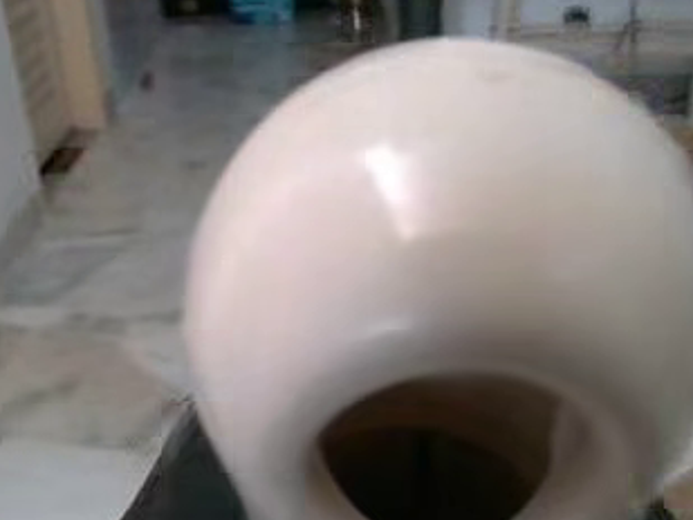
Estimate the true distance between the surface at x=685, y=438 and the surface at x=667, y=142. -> Close to 21mm.
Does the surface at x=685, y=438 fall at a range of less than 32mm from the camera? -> No.
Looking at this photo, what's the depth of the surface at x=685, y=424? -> I'd say 59mm.
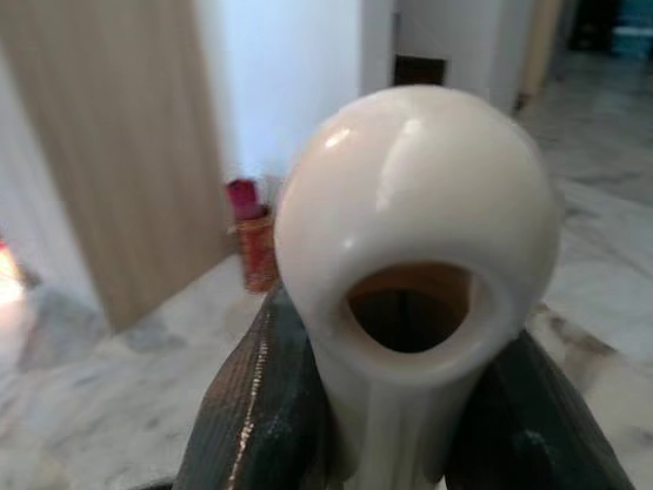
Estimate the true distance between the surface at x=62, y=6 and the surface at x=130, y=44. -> Close to 134mm.
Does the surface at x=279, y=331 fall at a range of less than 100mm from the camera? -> Yes.
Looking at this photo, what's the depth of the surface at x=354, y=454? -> I'd say 68mm.
